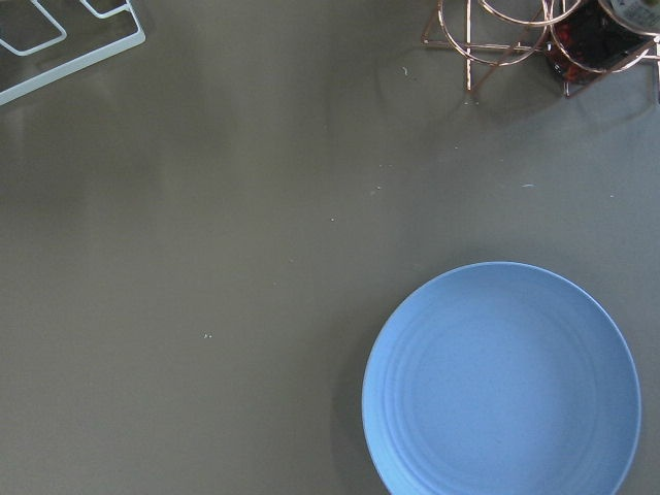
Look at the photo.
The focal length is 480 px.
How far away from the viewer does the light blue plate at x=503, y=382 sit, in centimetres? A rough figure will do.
40

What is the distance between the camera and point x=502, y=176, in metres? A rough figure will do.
0.41

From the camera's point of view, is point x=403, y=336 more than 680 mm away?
No.

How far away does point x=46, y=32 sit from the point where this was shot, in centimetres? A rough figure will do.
41

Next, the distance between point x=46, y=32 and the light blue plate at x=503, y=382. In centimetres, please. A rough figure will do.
49

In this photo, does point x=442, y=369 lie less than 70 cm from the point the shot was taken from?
Yes.

